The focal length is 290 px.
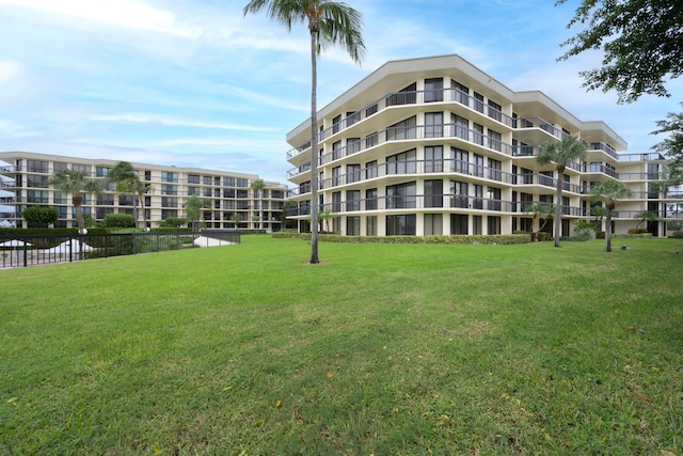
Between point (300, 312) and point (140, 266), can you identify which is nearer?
point (300, 312)

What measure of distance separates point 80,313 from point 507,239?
93.1 feet

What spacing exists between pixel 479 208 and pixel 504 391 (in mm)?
26136

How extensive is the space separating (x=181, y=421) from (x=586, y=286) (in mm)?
9781

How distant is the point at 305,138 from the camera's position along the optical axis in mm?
44156

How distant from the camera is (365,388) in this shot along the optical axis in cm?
326

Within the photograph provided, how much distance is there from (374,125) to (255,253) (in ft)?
61.6

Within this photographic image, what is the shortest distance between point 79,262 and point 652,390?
67.6ft

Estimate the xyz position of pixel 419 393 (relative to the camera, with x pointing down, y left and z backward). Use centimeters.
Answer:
(182, -86, -317)

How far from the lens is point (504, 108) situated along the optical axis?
1220 inches

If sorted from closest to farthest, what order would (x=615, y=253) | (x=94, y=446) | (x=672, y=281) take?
(x=94, y=446)
(x=672, y=281)
(x=615, y=253)

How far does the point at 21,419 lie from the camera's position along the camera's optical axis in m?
2.76

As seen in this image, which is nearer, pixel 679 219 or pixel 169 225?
pixel 679 219

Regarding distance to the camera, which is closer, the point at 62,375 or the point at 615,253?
the point at 62,375

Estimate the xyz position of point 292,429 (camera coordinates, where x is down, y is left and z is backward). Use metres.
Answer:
(1.85, 0.45, -2.64)

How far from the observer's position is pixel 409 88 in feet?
86.4

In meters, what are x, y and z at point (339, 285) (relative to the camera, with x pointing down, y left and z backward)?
(1.65, 0.05, -8.24)

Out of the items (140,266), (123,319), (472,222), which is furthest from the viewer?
(472,222)

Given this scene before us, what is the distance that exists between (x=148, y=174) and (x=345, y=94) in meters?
58.5

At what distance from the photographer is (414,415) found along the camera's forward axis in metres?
2.81

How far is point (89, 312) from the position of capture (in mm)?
5934

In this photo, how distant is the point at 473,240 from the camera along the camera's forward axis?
2402 centimetres

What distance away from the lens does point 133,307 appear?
20.7 ft
